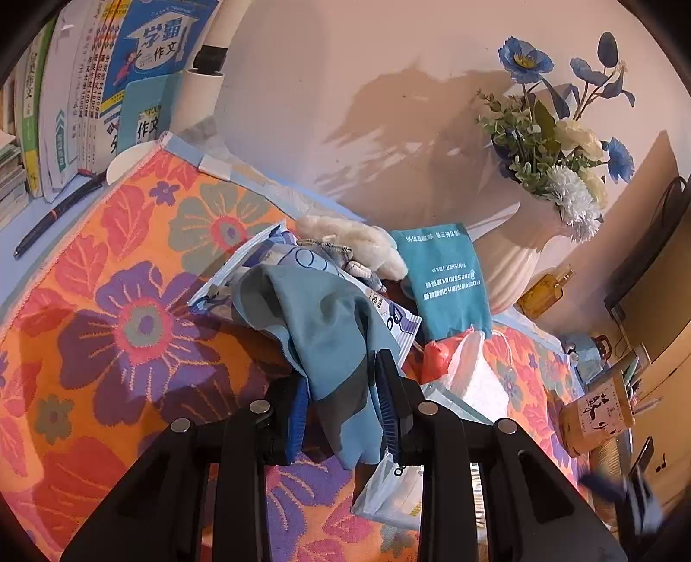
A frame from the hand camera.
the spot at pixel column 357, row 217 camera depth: 35 cm
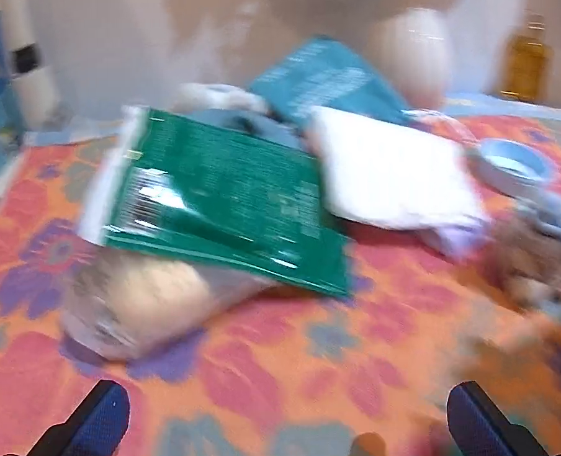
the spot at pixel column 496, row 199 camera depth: 26 cm
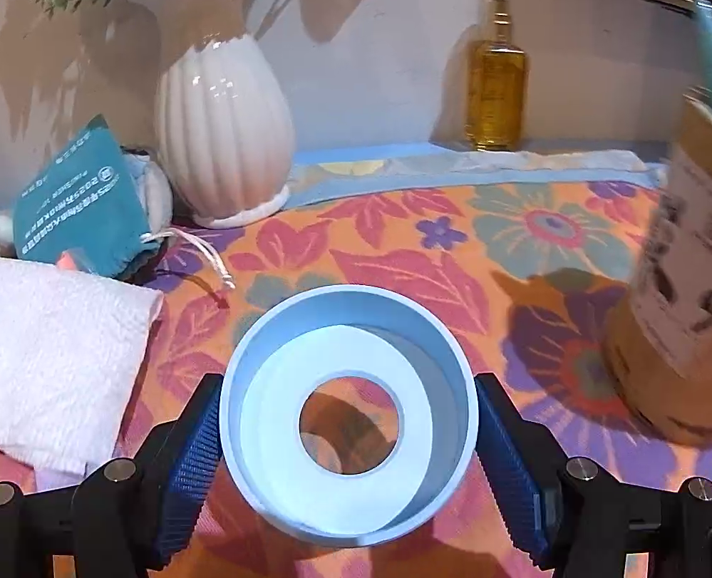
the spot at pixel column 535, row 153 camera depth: 35 cm
